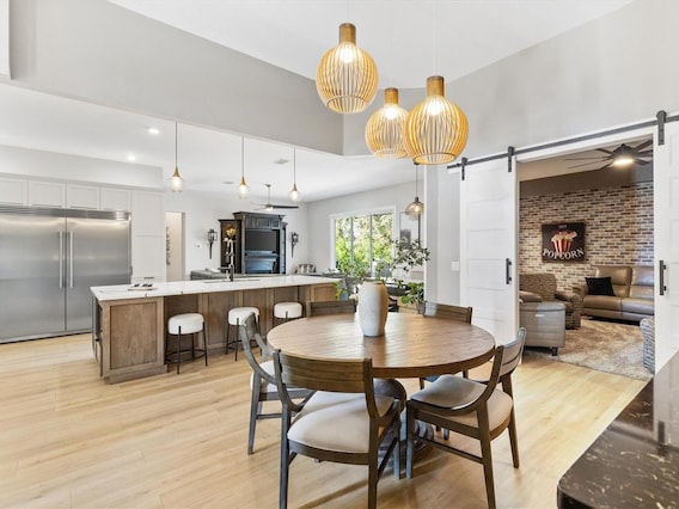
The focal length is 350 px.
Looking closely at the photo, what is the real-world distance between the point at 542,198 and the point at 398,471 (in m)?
7.55

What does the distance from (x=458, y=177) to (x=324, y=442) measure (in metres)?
3.51

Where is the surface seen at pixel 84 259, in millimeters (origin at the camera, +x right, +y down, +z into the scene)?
(-3982, 84, 5675)

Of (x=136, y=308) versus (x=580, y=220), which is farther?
(x=580, y=220)

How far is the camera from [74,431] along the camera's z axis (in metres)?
2.59

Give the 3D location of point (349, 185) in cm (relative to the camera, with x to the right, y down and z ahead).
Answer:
(25, -159, 810)

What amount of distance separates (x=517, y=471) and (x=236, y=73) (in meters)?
4.10

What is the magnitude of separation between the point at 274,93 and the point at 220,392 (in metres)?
3.16

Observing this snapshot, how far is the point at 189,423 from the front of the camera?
2662 millimetres

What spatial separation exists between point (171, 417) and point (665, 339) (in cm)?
391

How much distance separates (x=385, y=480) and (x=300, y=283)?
3171 mm

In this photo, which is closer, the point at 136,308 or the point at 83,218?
the point at 136,308

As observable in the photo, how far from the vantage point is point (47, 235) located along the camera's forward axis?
5.43 meters

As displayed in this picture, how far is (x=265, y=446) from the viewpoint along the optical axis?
2.32 metres

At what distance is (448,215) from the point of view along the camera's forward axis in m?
4.28

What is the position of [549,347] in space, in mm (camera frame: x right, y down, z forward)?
(2470, 1088, 4003)

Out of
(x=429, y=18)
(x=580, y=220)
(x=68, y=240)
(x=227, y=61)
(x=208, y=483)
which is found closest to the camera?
(x=208, y=483)

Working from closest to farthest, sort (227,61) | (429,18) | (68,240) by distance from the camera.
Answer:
(429,18) < (227,61) < (68,240)

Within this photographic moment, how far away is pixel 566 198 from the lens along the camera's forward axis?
287 inches

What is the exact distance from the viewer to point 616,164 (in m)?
4.20

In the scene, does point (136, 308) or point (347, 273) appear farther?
point (136, 308)

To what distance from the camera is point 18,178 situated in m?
5.30

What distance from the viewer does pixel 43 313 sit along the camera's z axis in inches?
213
